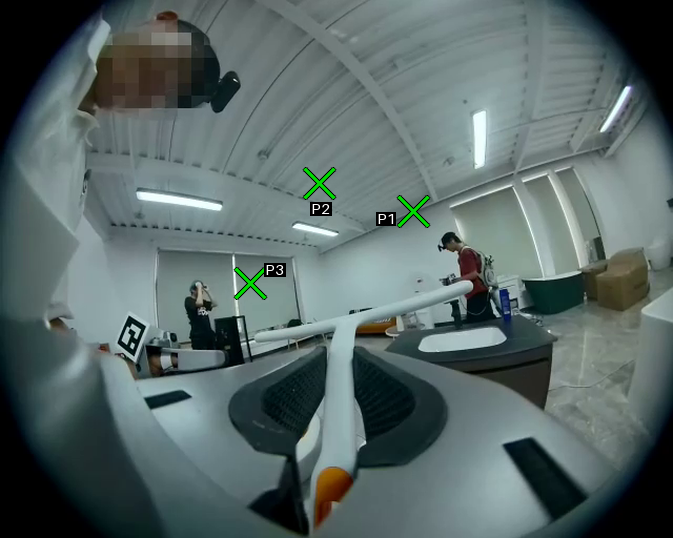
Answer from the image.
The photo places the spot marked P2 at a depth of 7.9 ft.
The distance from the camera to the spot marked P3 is 12.5 ft.
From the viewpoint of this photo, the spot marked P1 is 12.1 ft away.
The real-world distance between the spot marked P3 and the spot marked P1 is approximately 14.9 ft.
